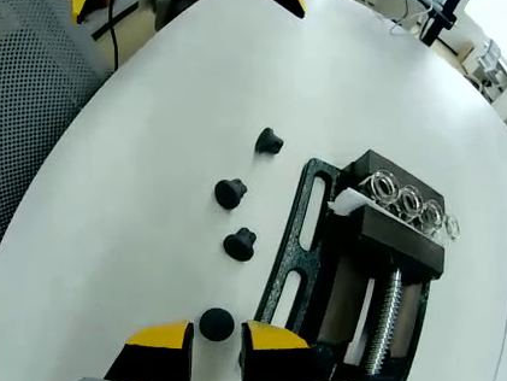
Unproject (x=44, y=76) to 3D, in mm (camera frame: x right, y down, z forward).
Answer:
(-173, -102, 146)

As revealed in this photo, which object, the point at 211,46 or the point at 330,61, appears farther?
the point at 330,61

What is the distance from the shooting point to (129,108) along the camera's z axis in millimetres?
172

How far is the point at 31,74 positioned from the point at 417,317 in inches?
13.55

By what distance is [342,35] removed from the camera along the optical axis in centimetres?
29.5

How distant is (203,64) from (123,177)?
127mm

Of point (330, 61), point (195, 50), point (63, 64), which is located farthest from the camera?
point (330, 61)

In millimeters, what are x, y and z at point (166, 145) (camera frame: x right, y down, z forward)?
(-58, -31, 165)

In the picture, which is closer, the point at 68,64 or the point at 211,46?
the point at 68,64

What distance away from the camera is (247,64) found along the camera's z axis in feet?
0.713

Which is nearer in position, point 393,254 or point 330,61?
point 393,254

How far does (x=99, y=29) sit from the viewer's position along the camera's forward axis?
118.4 centimetres

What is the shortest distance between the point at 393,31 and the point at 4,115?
604 mm

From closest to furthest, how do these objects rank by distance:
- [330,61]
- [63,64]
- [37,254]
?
1. [37,254]
2. [63,64]
3. [330,61]

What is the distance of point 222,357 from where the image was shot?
0.120m

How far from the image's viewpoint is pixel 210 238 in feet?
0.480

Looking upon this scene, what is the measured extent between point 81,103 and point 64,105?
17 millimetres

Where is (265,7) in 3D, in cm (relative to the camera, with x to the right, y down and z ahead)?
(2.7, -25.2, 28.6)

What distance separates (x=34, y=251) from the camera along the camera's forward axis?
114mm

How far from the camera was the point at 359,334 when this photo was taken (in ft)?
0.387

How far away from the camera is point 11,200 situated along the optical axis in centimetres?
14.9

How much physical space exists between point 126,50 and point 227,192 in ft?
4.963

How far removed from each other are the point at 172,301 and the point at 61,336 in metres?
0.075
